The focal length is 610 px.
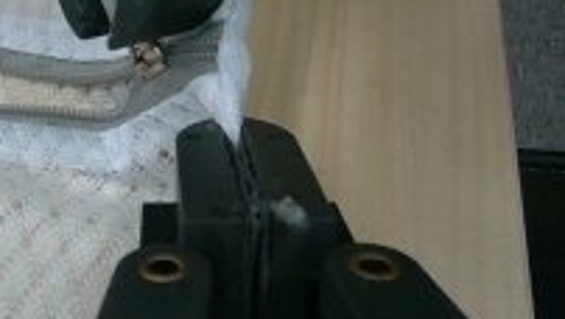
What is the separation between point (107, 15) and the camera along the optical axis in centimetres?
10.9

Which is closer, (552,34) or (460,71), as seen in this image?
(460,71)

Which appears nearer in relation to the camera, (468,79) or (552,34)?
(468,79)

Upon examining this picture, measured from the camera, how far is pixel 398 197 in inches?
5.36

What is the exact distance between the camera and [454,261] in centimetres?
13.0

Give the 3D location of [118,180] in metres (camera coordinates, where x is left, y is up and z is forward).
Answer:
(0.032, -0.004, 0.117)

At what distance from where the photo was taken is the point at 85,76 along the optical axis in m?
0.139

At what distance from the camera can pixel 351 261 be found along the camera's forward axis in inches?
2.75

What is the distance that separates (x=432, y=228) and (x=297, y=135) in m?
0.034

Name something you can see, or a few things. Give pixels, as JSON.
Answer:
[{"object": "slider", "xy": [149, 54]}]

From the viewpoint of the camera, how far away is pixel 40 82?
0.141 m

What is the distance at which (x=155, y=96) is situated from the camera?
12.1 centimetres

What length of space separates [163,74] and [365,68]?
53mm

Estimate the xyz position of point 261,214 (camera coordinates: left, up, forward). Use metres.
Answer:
(0.003, -0.006, 0.073)

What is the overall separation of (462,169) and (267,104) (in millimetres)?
45

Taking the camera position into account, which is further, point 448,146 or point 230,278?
point 448,146

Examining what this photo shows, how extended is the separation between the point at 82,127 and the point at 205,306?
7.5 cm

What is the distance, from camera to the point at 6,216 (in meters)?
0.110
